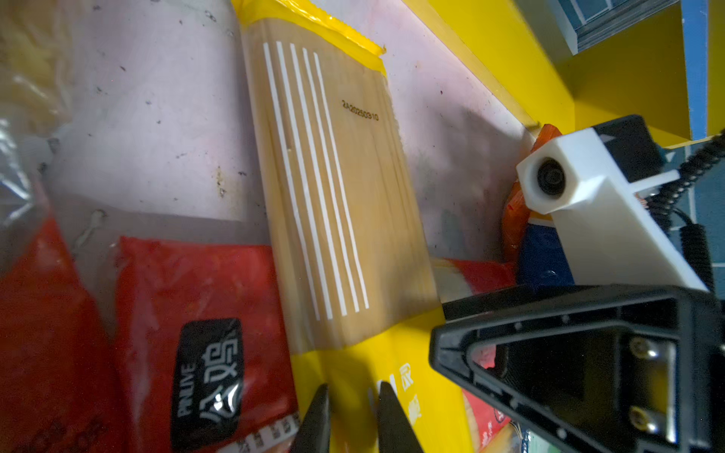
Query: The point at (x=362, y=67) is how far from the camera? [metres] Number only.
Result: 0.128
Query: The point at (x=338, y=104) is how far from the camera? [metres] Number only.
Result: 0.112
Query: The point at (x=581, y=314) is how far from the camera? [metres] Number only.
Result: 0.087
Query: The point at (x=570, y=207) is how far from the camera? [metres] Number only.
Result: 0.117
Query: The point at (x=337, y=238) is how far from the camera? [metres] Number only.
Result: 0.100
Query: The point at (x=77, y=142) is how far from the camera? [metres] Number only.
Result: 0.091
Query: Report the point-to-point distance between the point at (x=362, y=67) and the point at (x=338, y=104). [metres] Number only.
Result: 0.033
